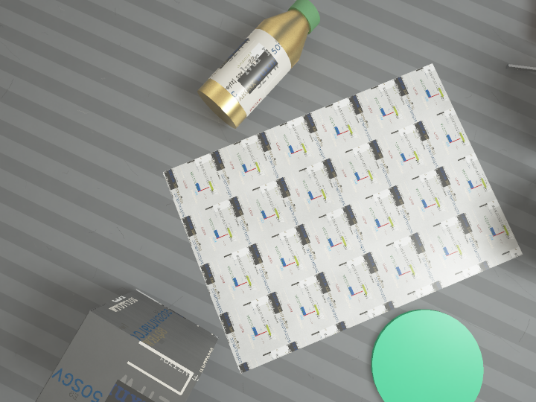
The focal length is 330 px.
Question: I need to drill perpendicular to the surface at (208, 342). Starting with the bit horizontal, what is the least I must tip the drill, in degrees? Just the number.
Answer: 0

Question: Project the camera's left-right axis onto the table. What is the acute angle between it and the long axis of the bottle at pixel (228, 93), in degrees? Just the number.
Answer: 48

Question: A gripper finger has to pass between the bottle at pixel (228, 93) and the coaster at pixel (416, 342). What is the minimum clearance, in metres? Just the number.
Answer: 0.237

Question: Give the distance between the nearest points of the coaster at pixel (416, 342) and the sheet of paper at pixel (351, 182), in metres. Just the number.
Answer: 0.007

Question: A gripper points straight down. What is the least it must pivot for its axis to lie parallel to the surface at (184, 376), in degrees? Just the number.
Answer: 90

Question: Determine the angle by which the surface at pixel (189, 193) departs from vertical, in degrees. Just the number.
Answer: 90

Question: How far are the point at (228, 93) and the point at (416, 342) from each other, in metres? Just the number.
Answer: 0.288

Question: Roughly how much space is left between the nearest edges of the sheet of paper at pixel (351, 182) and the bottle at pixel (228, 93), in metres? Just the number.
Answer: 0.015

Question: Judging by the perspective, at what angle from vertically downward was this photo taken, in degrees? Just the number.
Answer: 5

